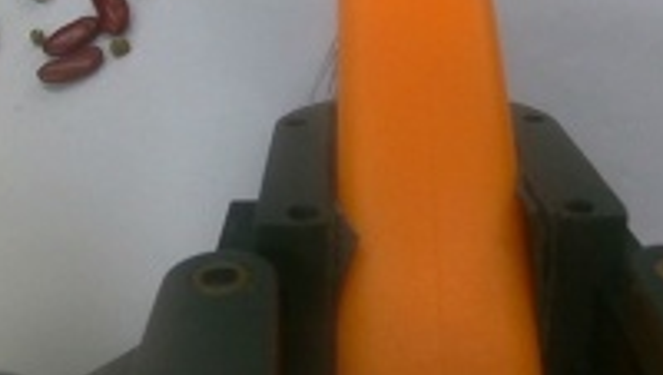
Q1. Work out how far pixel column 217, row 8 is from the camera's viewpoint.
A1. 19.9 cm

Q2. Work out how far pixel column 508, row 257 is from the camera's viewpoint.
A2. 7.7 cm

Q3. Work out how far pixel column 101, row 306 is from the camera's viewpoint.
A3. 16.3 cm

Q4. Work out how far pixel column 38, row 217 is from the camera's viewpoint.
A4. 17.4 cm

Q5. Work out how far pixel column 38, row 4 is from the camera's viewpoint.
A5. 20.4 cm

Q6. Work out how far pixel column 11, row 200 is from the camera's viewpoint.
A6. 17.6 cm

